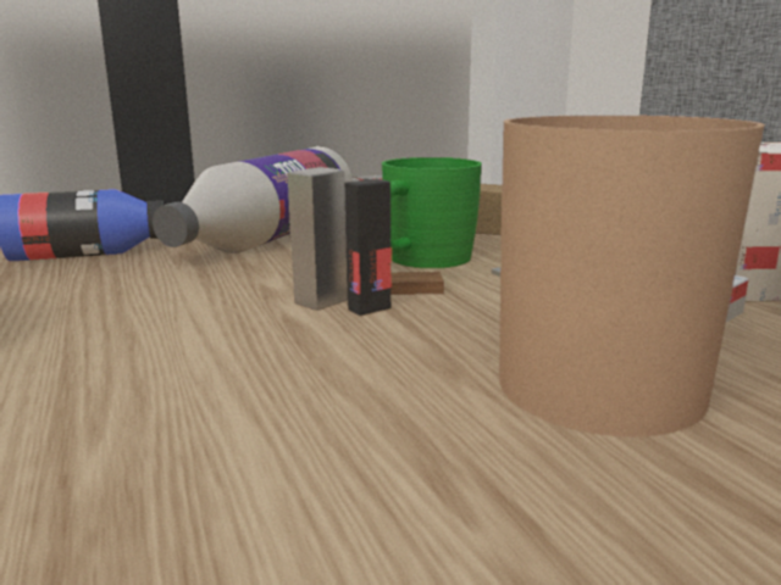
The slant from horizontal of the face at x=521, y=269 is 88°.
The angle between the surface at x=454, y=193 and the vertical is 2°.
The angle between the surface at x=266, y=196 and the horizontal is 71°.
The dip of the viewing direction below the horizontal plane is 18°.
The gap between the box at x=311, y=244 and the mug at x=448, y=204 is 44 mm.
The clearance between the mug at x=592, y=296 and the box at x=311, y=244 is 123 mm.
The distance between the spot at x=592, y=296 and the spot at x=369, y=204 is 163 mm.
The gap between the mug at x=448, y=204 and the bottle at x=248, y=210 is 80 mm.
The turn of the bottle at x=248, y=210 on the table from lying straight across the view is 66°.
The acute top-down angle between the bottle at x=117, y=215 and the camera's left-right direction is 16°.
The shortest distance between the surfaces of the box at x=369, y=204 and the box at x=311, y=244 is 13 mm.
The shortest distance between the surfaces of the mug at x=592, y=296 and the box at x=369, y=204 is 94 mm.
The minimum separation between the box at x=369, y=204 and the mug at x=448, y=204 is 50 mm.
